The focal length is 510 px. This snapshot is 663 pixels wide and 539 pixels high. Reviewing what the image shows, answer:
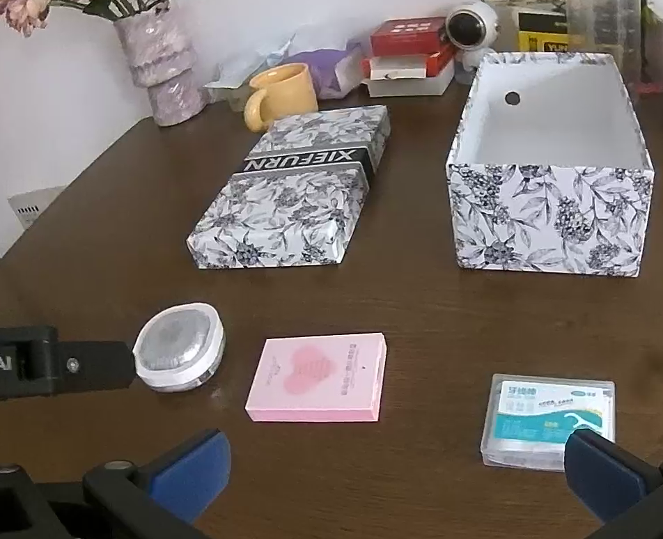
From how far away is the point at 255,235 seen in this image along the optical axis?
19.28 inches

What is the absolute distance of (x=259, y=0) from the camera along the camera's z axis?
846 mm

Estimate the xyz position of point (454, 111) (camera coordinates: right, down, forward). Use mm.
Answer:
(164, -221, 680)

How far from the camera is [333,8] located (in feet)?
2.694

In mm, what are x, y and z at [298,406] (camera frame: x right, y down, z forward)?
(-24, 93, 350)

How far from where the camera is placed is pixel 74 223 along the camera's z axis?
74.2 cm

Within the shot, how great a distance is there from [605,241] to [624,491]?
0.331 meters

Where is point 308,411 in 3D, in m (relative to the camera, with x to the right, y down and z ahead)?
(-0.017, 0.097, 0.348)

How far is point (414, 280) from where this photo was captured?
44.1 cm

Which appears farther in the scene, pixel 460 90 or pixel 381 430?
pixel 460 90

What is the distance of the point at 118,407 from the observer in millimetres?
418

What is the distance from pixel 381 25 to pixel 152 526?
0.878 metres

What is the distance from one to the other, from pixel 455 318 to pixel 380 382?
84mm

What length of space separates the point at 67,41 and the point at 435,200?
99.3cm

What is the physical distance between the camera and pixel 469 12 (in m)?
0.690

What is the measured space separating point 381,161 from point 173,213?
0.905 feet

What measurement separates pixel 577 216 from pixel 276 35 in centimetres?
71.3

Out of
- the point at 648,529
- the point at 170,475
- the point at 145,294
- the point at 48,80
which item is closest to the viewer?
the point at 648,529

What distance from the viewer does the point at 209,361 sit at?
1.323ft

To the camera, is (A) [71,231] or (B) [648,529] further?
(A) [71,231]

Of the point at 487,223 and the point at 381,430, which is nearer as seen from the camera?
the point at 381,430

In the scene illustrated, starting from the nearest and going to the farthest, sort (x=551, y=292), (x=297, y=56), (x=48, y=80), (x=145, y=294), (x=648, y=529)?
1. (x=648, y=529)
2. (x=551, y=292)
3. (x=145, y=294)
4. (x=297, y=56)
5. (x=48, y=80)

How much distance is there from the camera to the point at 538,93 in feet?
1.857
